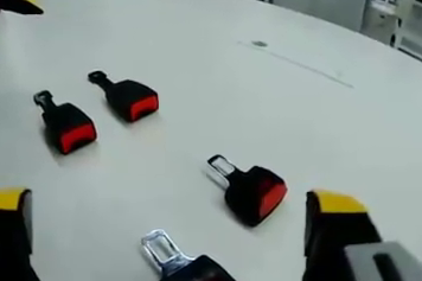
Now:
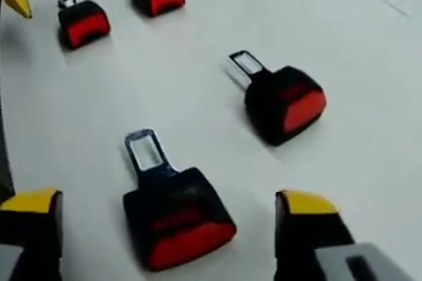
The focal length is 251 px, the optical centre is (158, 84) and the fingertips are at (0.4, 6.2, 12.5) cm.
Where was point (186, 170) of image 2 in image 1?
[198, 257]
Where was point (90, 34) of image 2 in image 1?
[79, 142]
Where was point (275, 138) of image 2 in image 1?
[254, 221]
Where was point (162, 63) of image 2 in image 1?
[150, 169]
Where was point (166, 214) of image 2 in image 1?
out of view
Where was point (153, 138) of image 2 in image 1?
[164, 236]
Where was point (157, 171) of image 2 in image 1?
[174, 262]
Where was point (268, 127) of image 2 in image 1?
[247, 214]
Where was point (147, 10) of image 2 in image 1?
[126, 115]
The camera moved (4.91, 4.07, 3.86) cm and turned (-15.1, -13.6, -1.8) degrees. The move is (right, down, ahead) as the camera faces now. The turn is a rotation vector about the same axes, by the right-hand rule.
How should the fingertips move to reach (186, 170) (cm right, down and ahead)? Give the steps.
Same point in image 1: (198, 257)
Lens distortion: too large to triangulate
Estimated depth ≈ 13.1 cm
Right of the camera ≈ 1.5 cm
Down from the camera ≈ 4.7 cm
Offset = (right, down, depth) − fingertips = (1.5, 4.7, 13.1) − (0.4, 6.2, 12.5) = (1.1, -1.5, 0.6) cm
Would the fingertips close on that exact spot? maybe
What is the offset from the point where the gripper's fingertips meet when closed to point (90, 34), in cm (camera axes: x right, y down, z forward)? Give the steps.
Same point in image 1: (79, 142)
Lens distortion: small
Without the rotation = (79, 142) rotated by (15.1, 13.6, 1.8) degrees = (142, 72)
Shift in x = 142 − 90 = 52 px
Pixels from centre = 142 − 158 = -16 px
Depth = (focal length × move right − pixels from centre × move ahead) ÷ shift = (251 × 4.91 − (-16) × 3.86) ÷ 52 = (1232.41 − (-61.76)) ÷ 52 = 1294.17 ÷ 52 = 24.9 cm
Right of the camera ≈ -7.0 cm
Down from the camera ≈ -5.1 cm
Offset = (right, down, depth) − fingertips = (-7.0, -5.1, 24.9) − (0.4, 6.2, 12.5) = (-7.4, -11.3, 12.4) cm
Would the fingertips close on that exact spot? no
